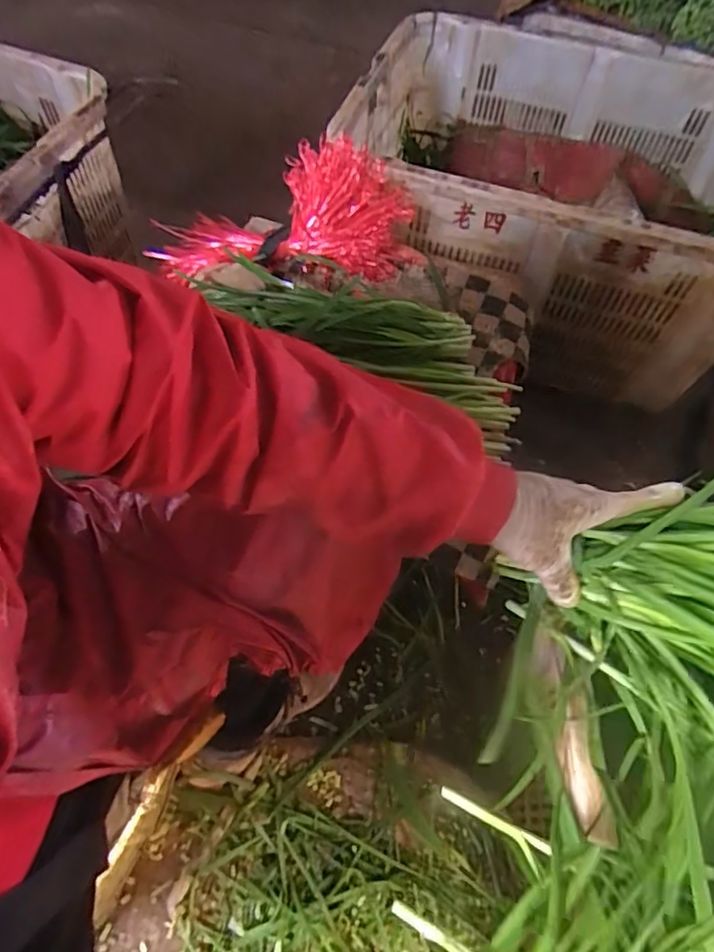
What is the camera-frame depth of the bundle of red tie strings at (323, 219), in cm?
78.5
